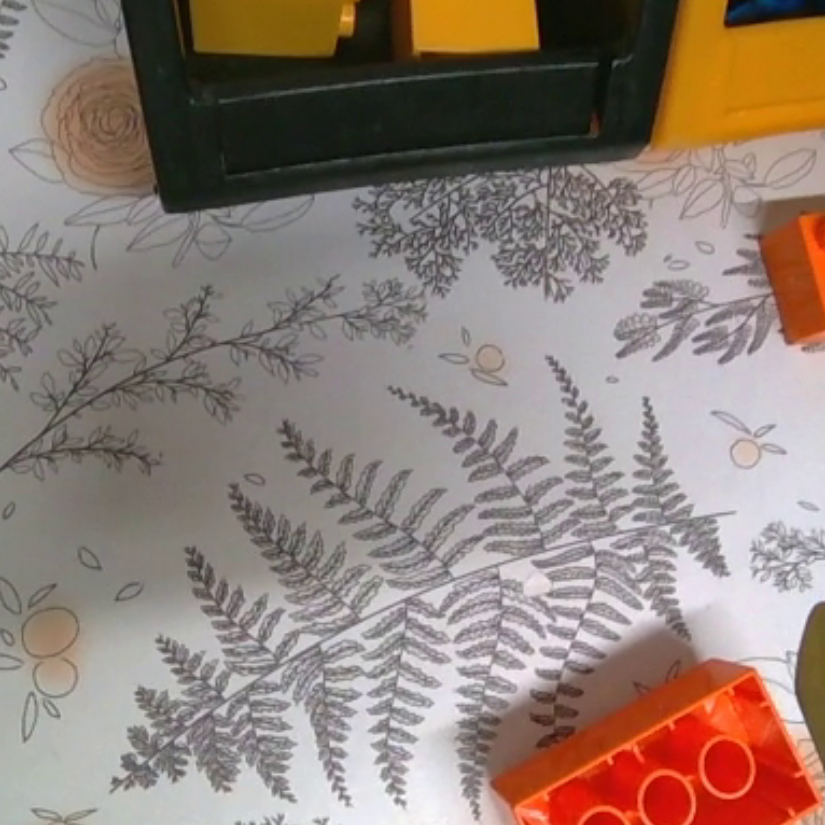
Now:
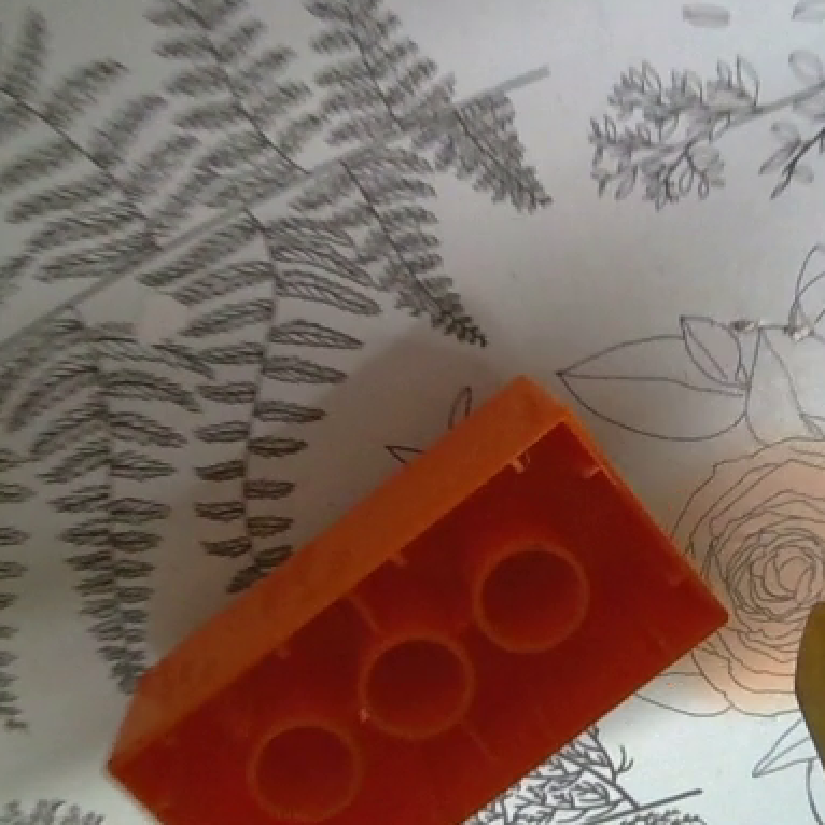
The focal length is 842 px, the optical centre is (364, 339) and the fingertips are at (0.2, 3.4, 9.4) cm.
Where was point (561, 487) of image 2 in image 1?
[746, 711]
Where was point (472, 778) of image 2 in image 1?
out of view
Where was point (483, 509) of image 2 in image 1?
[710, 712]
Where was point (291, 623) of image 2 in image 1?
[602, 754]
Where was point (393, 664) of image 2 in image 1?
[656, 787]
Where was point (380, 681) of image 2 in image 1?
[648, 796]
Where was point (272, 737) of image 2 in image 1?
[589, 815]
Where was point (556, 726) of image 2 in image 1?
out of view
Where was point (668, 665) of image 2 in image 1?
[790, 824]
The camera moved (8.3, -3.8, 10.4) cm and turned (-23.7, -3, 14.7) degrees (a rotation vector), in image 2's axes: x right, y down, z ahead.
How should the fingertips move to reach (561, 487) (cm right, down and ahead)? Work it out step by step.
In image 1: (746, 711)
Lens distortion: small
Corrected for the turn = (746, 711) rotated by (23.7, 3, -14.7) degrees = (809, 242)
Disparity in x = 809 − 561 = 248 px
Pixels from centre = 809 − 364 = 445 px
Depth = (focal length × move right − pixels from centre × move ahead) ÷ disparity = (842 × 8.3 − 445 × 10.4) ÷ 248 = (6988.6 − 4628) ÷ 248 = 2360.6 ÷ 248 = 9.5 cm
Right of the camera = (x − centre x) × depth ÷ focal length = (561 − 364) × 9.5 ÷ 842 = 2.2 cm
Down from the camera = (y − centre y) × depth ÷ focal length = (487 − 339) × 9.5 ÷ 842 = 1.7 cm
From the fingertips = (right, down, depth) − fingertips = (2.2, 1.7, 9.5) − (0.2, 3.4, 9.4) = (2.0, -1.7, 0.1) cm
Between the fingers? maybe
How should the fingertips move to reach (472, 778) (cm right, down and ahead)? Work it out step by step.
In image 1: out of view, so can't triangulate
Depth ≈ 9.5 cm
Right of the camera = (x − centre x) × depth ÷ focal length = (472 − 364) × 9.5 ÷ 842 = 1.2 cm
Down from the camera = (y − centre y) × depth ÷ focal length = (778 − 339) × 9.5 ÷ 842 = 5.0 cm
From the fingertips = (right, down, depth) − fingertips = (1.2, 5.0, 9.5) − (0.2, 3.4, 9.4) = (1.0, 1.6, 0.1) cm
Between the fingers? maybe
